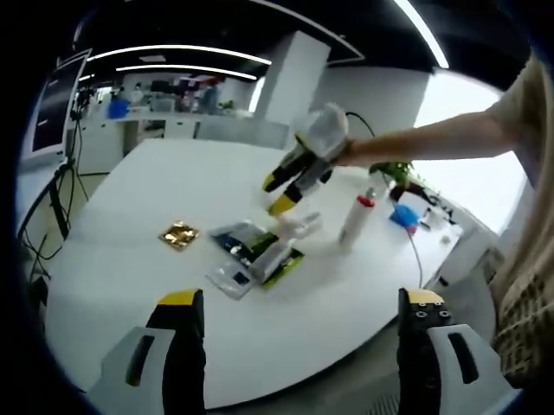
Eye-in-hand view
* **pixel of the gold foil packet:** (179, 234)
